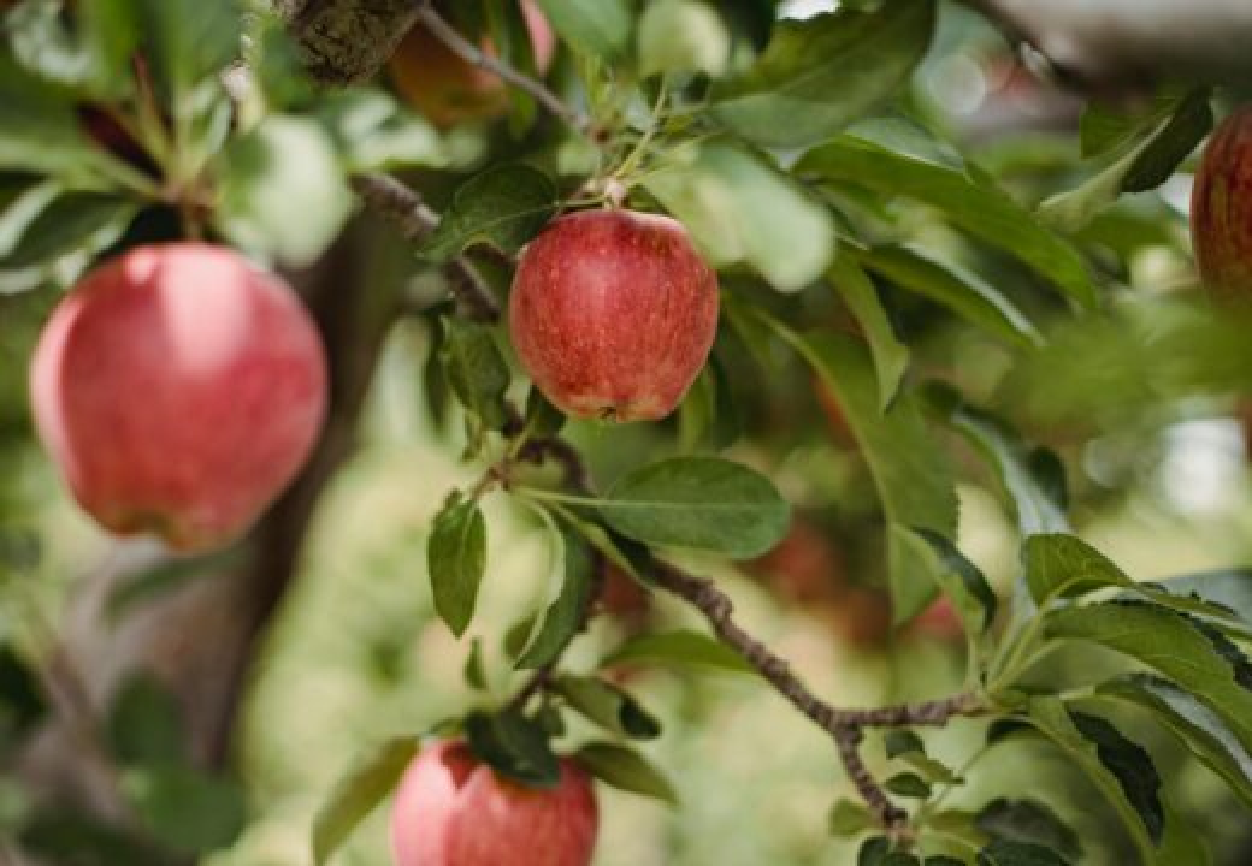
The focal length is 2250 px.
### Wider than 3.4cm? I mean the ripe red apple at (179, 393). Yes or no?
yes

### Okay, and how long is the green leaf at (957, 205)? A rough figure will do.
8cm

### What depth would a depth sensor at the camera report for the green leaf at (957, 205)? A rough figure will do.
59cm

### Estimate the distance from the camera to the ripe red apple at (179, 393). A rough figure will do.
60cm

